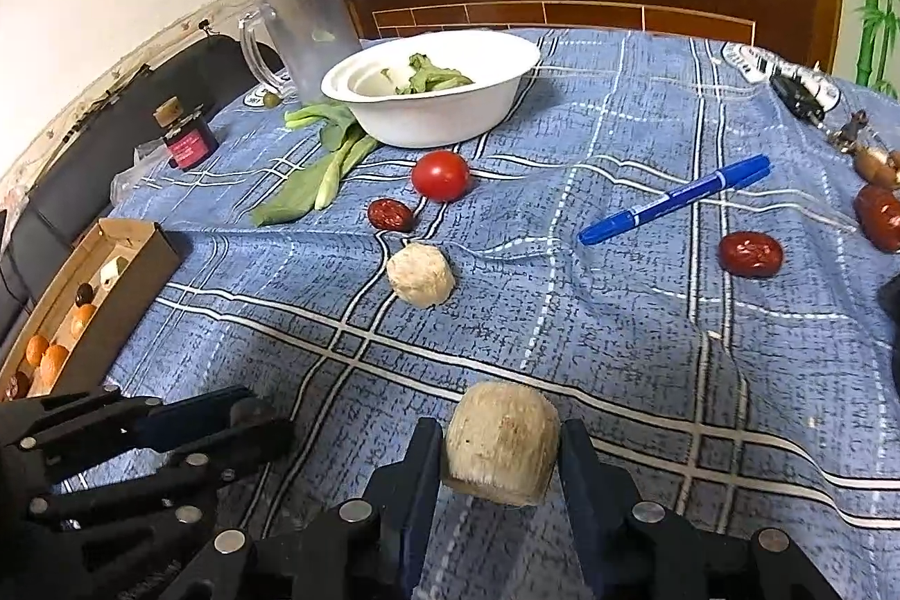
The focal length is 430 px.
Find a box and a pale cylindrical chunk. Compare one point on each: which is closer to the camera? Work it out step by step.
Box: at (134, 239), depth ≈ 25.9 cm
Pale cylindrical chunk: at (504, 430), depth ≈ 10.8 cm
Compare the depths: 10.8 < 25.9
Closer: pale cylindrical chunk
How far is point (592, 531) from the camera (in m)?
0.075
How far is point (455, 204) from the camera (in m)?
0.228
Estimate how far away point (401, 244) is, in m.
0.209
